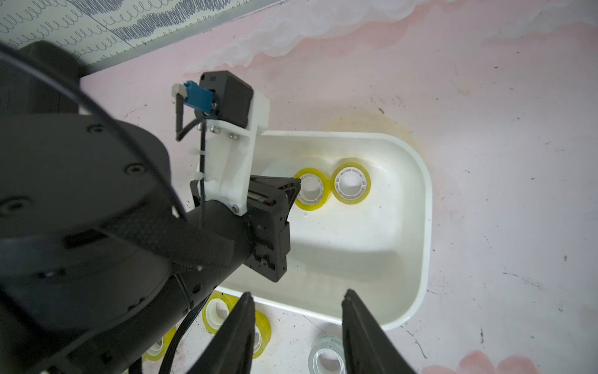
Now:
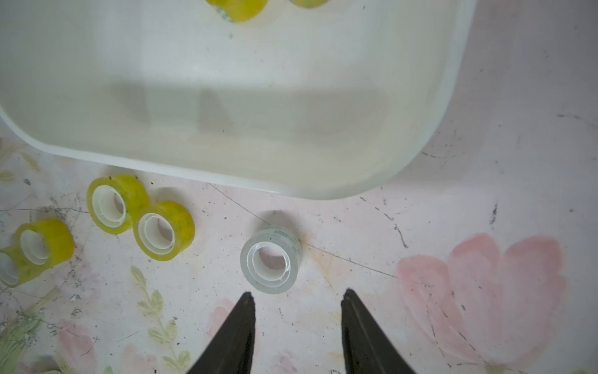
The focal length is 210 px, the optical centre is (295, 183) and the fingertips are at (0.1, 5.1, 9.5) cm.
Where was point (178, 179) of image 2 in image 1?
[263, 299]
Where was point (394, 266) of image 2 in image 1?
[419, 372]
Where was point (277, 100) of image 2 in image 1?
[332, 252]
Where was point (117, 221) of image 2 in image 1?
[220, 324]
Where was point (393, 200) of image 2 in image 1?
[411, 321]
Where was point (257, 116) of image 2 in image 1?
[319, 260]
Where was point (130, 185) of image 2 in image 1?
[233, 299]
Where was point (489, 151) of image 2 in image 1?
[467, 291]
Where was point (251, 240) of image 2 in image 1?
[316, 347]
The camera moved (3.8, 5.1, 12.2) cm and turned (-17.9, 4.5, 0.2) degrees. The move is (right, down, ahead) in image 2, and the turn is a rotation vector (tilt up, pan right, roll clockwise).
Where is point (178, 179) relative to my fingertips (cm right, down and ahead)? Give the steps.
Same point in image 1: (263, 299)
Lens distortion: small
Corrected for the turn = (263, 299) rotated by (17.9, -4.5, -0.2) degrees = (251, 225)
Disparity in x = 251 - 178 = 73 px
Pixels from centre = 251 - 295 = -44 px
Depth = (focal length × move right - pixels from centre × move ahead) / disparity = (210 × 3.8 - (-44) × 12.2) / 73 = (798 - (-536.8)) / 73 = 1334.8 / 73 = 18.3 cm
Right of the camera = (x - centre x) × depth / focal length = (178 - 295) × 18.3 / 210 = -10.2 cm
Down from the camera = (y - centre y) × depth / focal length = (179 - 183) × 18.3 / 210 = -0.3 cm
Offset = (right, down, depth) - fingertips = (-10.2, -0.3, 18.3) - (0.1, 5.1, 9.5) = (-10.3, -5.4, 8.8) cm
Between the fingers? no
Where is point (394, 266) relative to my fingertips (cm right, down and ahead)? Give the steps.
Same point in image 1: (419, 372)
Lens distortion: small, but non-square pixels can throw off triangulation
Depth ≈ 16.2 cm
Right of the camera ≈ 7.7 cm
Down from the camera ≈ 6.0 cm
Offset = (right, down, depth) - fingertips = (7.7, 6.0, 16.2) - (0.1, 5.1, 9.5) = (7.6, 0.9, 6.7) cm
Between the fingers? no
